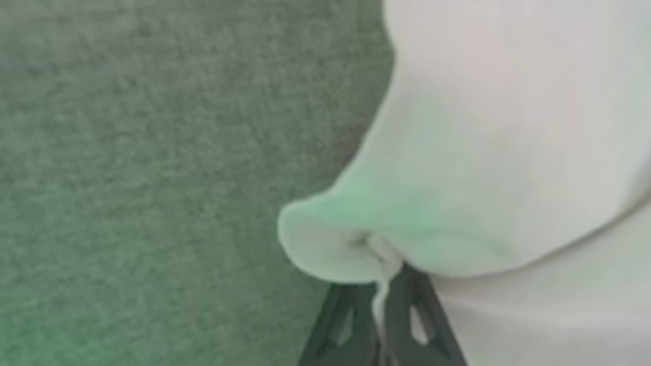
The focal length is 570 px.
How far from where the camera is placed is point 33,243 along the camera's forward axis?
0.253ft

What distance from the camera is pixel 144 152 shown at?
2.94 inches

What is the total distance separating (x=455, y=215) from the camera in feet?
0.27

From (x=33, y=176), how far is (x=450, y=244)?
0.06 meters

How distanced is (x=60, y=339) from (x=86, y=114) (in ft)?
0.11

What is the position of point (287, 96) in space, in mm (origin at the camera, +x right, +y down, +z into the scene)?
(-5, -11, 74)

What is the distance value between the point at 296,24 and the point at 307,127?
13 millimetres

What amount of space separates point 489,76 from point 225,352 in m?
0.06

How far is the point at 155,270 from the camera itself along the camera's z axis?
80 mm

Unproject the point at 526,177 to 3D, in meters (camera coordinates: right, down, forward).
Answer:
(0.030, -0.001, 0.081)

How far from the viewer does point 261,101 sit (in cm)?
7.4

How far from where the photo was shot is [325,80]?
0.07 meters

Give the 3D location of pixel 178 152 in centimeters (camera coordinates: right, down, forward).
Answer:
(-1.9, -0.4, 7.5)

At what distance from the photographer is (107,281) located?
0.08 metres

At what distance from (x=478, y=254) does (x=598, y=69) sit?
3.3 cm

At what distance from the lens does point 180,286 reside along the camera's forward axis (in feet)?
0.27

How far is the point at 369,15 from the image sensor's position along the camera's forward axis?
7.2 cm
